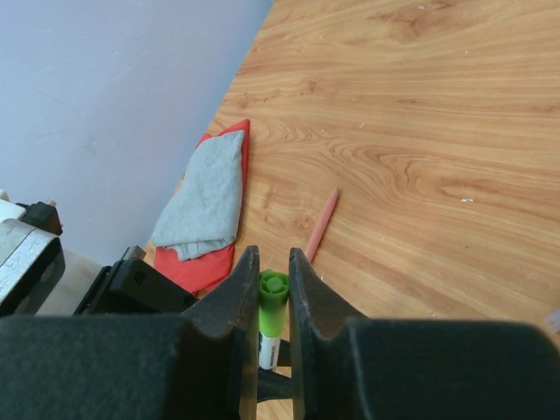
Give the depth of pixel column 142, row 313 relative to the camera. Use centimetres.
About 19.6 cm
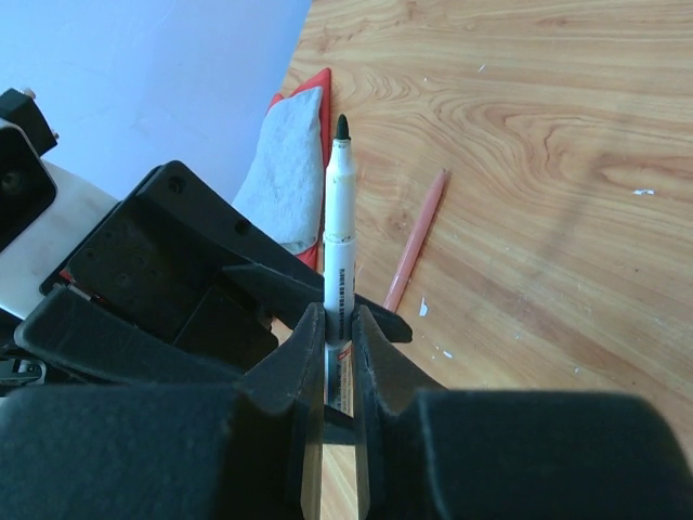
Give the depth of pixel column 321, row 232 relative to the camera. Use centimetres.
About 46.6 cm
